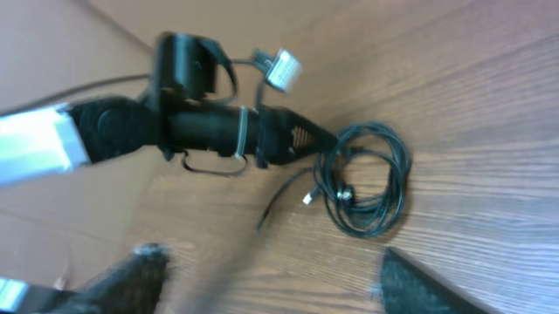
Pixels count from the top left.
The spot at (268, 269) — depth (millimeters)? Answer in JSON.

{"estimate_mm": 398}

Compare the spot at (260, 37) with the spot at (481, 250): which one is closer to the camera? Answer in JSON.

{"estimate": "spot at (481, 250)"}

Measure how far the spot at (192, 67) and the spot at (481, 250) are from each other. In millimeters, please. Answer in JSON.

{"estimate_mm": 317}

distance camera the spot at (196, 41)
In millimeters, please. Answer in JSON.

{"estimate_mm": 290}

